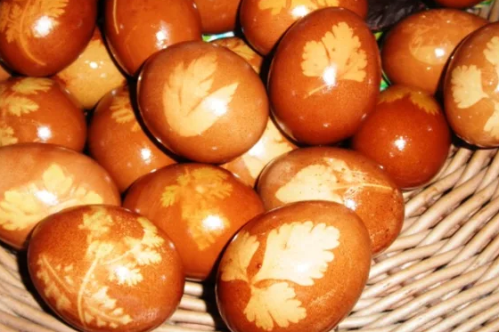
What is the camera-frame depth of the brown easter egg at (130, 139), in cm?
30.2
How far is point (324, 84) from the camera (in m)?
0.24
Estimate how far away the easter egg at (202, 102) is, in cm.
24.7
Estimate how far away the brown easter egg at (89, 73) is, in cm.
32.0
